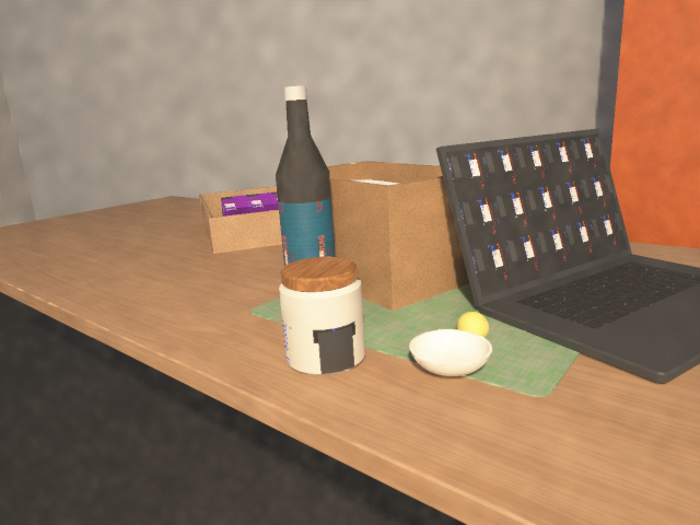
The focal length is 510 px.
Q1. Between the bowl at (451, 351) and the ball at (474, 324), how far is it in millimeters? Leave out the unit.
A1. 41

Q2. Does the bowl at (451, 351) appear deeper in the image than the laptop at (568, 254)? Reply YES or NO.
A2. NO

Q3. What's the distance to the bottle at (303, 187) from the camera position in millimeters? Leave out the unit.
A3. 679

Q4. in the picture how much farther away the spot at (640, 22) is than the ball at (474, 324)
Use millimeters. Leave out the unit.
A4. 1656

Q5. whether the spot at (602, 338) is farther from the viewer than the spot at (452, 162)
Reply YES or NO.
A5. NO

